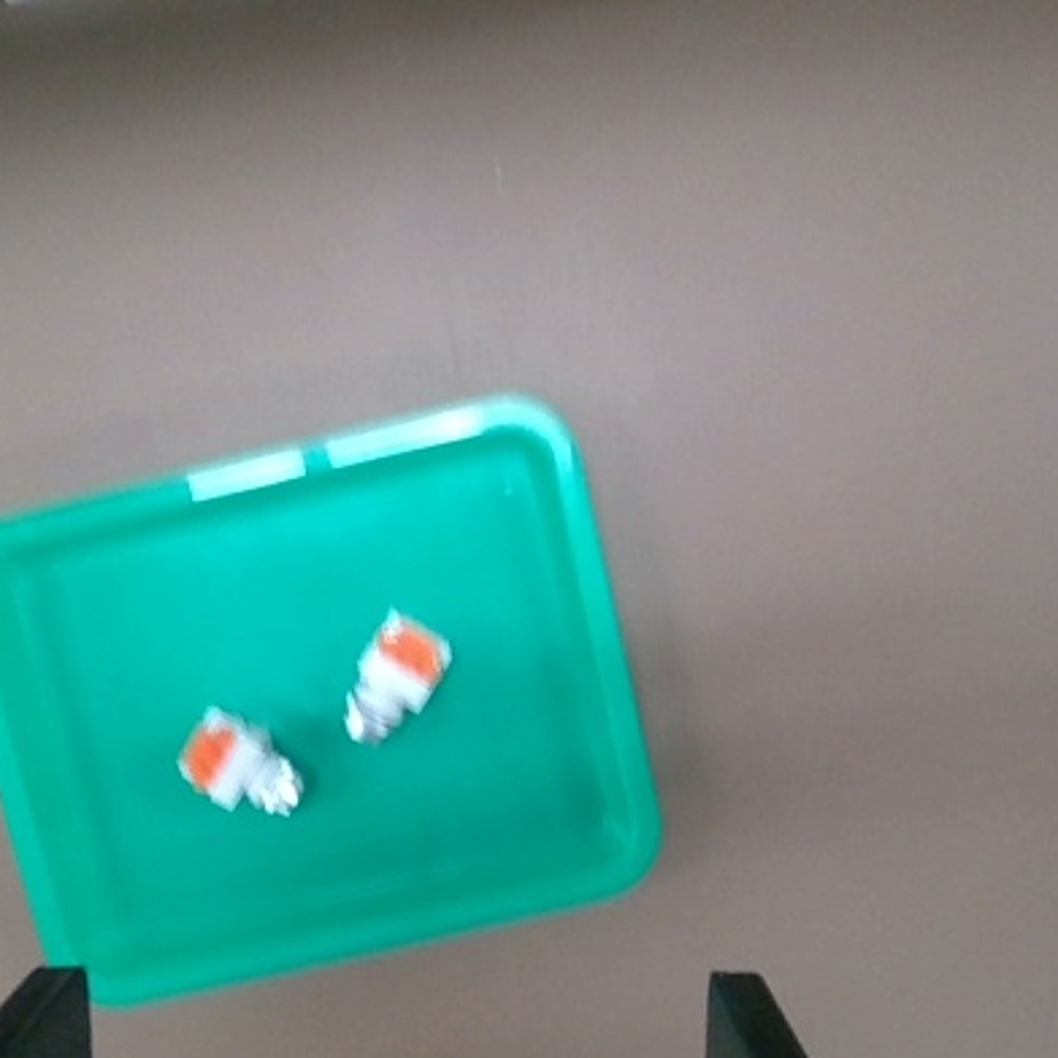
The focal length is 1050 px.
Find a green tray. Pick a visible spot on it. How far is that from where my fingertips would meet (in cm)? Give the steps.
Where the fingertips would meet: at (402, 995), depth ≈ 16.4 cm
Green tray: at (234, 585), depth ≈ 56.3 cm
Ahead = object depth - fingertip depth = 56.3 - 16.4 = 39.9 cm
Right of the fingertips ≈ -11.5 cm
Down from the fingertips ≈ -6.9 cm
Total distance = √(ahead² + right² + down²) = √(39.9² + (-11.5)² + (-6.9)²) = 42.1 cm
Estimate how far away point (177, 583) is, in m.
0.562
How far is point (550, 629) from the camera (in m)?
0.566
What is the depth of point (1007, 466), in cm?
55.8
